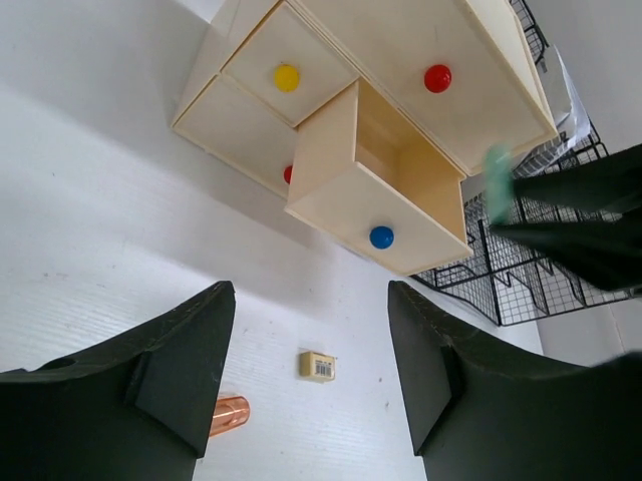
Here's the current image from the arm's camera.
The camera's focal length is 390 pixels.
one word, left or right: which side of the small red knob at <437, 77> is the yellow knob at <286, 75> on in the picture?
Left.
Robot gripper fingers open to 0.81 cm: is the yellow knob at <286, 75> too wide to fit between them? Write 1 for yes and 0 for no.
1
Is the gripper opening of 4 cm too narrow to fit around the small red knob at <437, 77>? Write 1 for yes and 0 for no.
0
